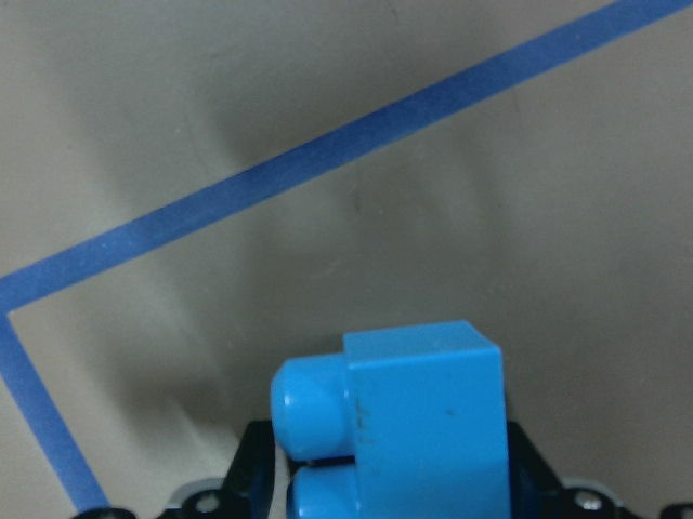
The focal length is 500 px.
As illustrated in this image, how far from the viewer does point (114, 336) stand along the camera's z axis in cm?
14.6

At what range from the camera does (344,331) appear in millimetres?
150

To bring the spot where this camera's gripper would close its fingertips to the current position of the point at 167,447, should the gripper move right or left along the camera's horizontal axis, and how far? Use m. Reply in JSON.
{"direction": "left", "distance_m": 0.067}

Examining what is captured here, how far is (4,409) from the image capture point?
146mm

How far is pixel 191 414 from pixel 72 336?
0.135 feet

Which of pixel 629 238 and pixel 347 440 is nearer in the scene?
pixel 347 440

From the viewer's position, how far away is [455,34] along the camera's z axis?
0.466ft

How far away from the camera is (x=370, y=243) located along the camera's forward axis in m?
0.147

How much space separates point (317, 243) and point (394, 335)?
34 millimetres

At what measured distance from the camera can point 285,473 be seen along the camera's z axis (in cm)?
15.2

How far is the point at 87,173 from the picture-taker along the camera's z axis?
141 mm

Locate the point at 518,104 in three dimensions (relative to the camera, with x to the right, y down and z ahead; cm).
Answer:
(4.9, -4.6, 14.5)

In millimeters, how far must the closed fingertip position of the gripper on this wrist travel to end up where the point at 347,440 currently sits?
39

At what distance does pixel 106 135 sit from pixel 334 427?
0.330 ft

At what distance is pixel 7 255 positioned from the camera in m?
0.142

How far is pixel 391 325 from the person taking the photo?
0.150 m

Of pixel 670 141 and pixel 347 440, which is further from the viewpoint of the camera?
pixel 670 141

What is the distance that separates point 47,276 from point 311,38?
10.1 cm

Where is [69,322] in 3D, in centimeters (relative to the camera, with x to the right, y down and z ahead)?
(-8.1, 1.8, 14.5)

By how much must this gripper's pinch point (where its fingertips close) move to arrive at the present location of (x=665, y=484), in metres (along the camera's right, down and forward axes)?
(0.090, 0.015, 0.001)

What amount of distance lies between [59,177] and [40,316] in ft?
0.132

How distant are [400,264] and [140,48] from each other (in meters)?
0.094

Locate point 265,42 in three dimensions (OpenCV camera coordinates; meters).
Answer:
(-0.023, -0.061, 0.139)
